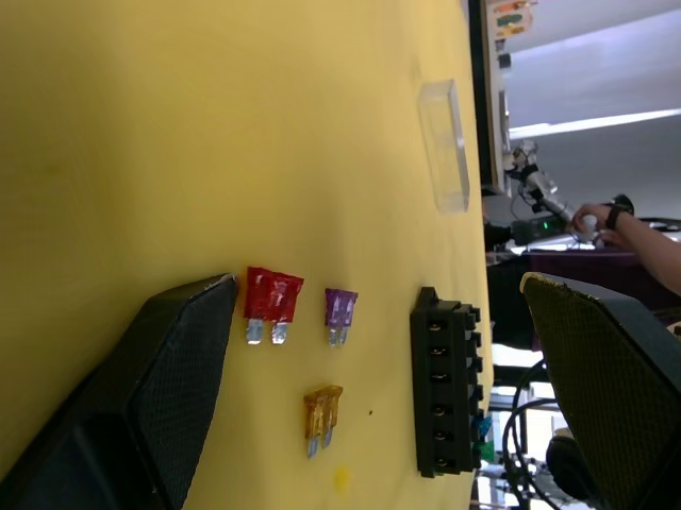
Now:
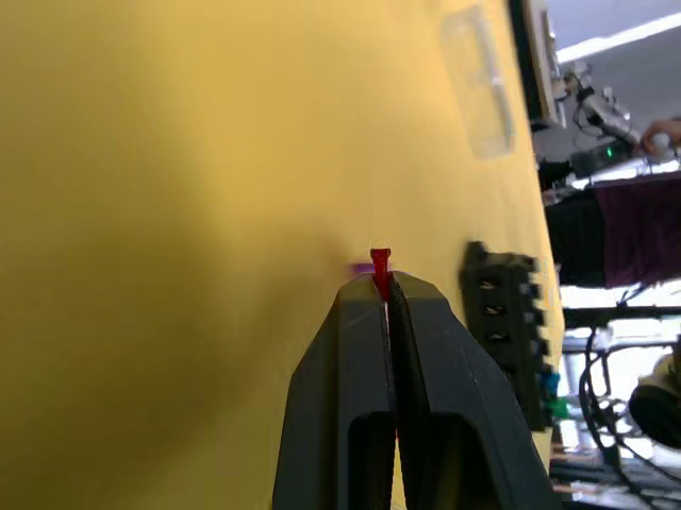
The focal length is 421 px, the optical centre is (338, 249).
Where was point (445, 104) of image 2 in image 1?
[416, 158]
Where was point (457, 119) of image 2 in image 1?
[423, 172]
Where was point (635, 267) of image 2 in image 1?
hidden
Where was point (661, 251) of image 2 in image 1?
hidden
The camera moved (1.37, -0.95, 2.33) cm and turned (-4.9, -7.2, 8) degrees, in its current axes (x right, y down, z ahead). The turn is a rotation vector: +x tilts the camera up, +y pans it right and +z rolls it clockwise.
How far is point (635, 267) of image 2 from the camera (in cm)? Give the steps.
In image 1: hidden, so can't triangulate
Depth by eye ≈ 121.3 cm
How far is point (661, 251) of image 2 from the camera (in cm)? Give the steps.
In image 1: hidden, so can't triangulate
Depth by eye ≈ 117.3 cm
